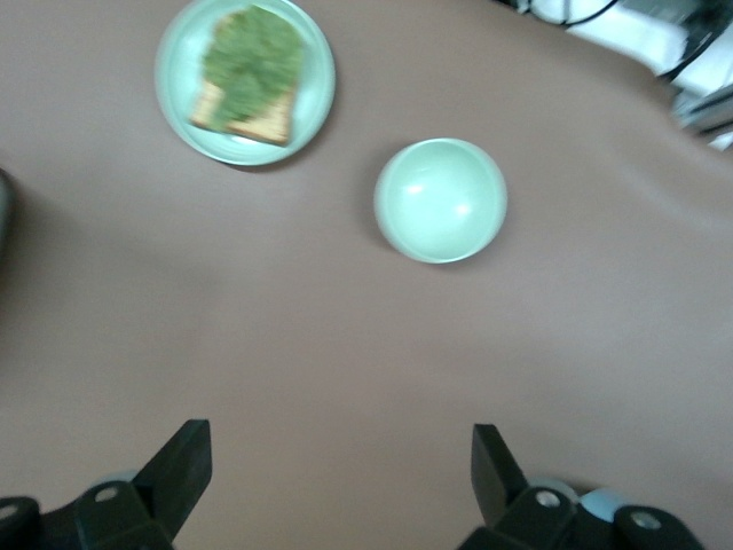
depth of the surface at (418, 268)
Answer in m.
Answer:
0.544 m
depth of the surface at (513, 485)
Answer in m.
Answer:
0.114 m
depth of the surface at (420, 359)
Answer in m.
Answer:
0.551 m
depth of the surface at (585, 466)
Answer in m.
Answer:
0.558 m
